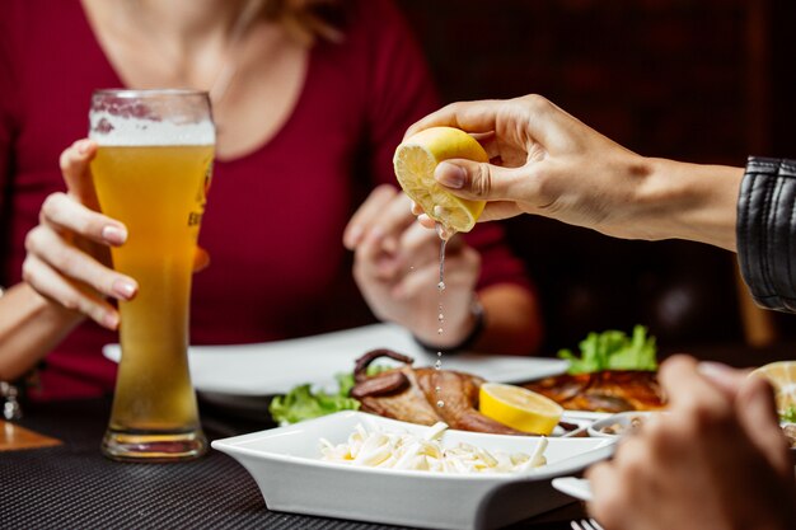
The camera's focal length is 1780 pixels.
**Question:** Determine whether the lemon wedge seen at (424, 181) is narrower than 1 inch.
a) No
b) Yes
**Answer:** a)

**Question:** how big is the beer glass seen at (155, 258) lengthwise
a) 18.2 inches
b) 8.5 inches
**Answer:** b)

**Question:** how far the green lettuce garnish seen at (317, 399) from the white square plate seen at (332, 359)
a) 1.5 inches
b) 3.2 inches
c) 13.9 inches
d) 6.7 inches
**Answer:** d)

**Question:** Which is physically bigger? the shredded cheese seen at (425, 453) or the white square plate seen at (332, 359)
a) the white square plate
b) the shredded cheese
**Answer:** a)

